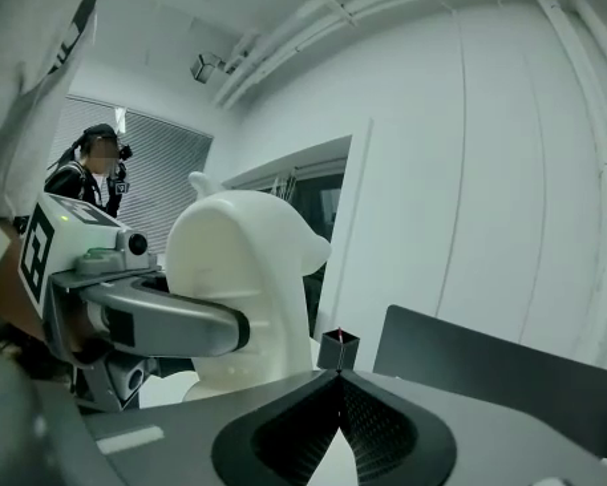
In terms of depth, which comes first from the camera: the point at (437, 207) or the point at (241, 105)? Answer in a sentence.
The point at (437, 207) is closest.
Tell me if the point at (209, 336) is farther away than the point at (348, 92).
No.
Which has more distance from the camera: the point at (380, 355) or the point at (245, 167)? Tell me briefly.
The point at (245, 167), I'd say.
